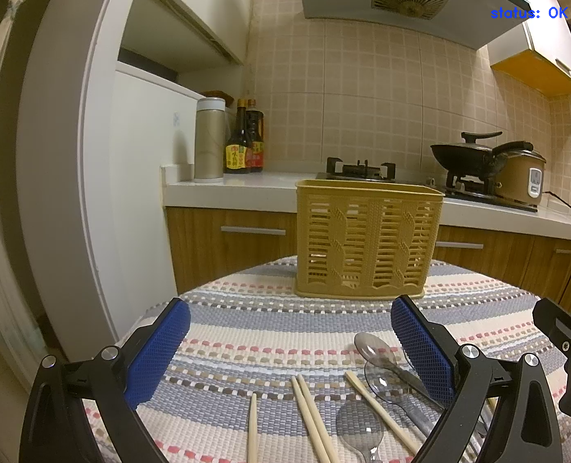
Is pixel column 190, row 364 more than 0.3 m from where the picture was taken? no
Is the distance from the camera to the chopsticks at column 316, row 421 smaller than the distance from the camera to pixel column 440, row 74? yes
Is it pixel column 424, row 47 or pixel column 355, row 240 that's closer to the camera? pixel column 355, row 240
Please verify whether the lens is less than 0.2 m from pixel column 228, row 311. no
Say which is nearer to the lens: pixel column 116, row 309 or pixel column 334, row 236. pixel column 334, row 236
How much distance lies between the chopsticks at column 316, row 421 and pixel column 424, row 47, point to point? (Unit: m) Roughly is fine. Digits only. 1.35
